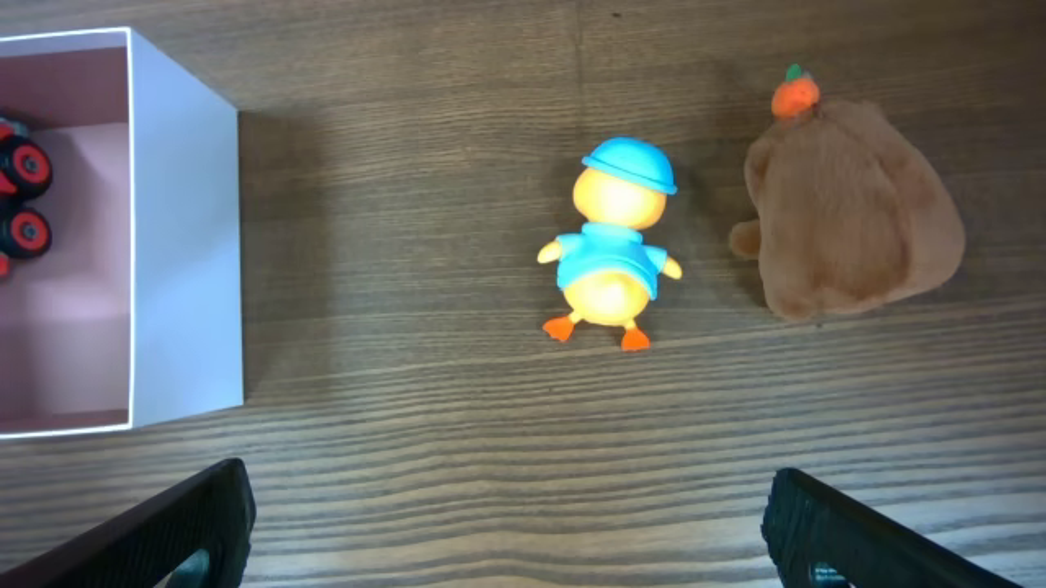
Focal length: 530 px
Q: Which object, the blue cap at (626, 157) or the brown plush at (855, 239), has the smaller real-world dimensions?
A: the blue cap
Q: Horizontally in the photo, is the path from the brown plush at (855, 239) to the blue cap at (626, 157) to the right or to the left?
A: left
